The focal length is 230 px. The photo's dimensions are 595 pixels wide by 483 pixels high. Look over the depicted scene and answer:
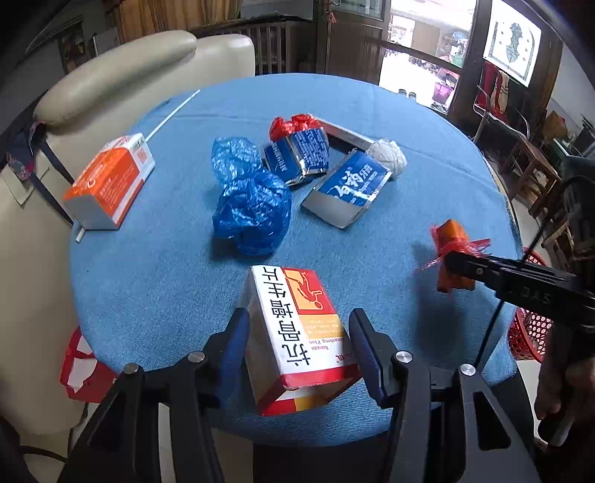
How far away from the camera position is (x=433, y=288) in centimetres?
19.5

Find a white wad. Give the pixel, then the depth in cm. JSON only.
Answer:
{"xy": [386, 155], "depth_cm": 24.9}

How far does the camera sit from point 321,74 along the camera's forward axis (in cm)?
144.8

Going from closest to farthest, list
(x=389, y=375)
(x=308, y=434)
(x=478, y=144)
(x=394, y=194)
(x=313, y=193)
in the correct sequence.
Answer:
(x=389, y=375)
(x=308, y=434)
(x=313, y=193)
(x=394, y=194)
(x=478, y=144)

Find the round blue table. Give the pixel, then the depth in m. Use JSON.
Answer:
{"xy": [148, 282], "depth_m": 0.195}

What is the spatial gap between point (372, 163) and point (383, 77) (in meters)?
2.98

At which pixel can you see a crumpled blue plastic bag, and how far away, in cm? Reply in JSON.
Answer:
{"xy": [253, 197], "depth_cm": 16.9}

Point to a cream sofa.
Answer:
(112,82)

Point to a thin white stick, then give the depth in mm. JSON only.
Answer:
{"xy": [173, 113], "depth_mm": 421}

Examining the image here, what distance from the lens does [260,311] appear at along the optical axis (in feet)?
0.37

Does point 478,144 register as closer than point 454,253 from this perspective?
No

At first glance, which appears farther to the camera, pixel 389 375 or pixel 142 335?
pixel 142 335

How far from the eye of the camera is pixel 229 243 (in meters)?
0.22

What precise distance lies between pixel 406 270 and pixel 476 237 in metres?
0.13

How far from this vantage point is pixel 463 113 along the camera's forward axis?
1.67 meters

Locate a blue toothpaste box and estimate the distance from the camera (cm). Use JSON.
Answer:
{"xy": [350, 189], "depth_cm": 20.9}

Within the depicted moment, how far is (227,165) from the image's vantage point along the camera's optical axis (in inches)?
8.45

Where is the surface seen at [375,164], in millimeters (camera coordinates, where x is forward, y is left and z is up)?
(231, -88, 102)

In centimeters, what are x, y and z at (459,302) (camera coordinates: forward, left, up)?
(18.5, -16.4, -4.8)

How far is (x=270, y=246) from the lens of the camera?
0.636 ft

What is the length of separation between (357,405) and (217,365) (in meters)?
0.13

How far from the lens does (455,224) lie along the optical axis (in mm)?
178

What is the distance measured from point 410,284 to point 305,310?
5.12 inches
